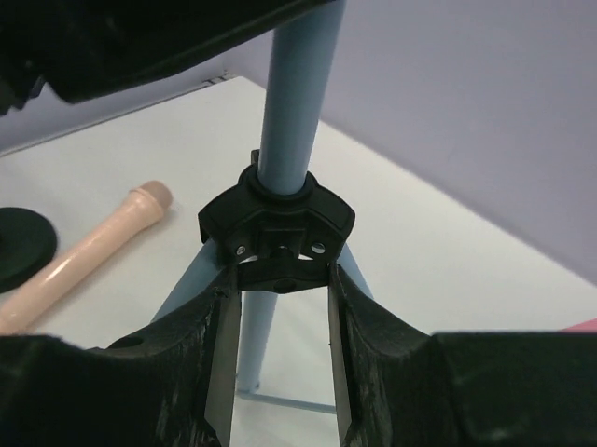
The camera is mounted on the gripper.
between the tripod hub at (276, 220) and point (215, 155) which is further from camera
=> Point (215, 155).
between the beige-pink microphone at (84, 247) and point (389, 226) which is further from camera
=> Point (389, 226).
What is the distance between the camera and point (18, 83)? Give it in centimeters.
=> Roughly 6.3 centimeters.
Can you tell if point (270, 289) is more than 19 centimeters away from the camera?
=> Nope.
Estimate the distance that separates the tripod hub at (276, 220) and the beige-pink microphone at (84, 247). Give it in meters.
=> Roughly 0.332 meters.
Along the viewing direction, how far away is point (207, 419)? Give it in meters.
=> Roughly 0.084 meters.
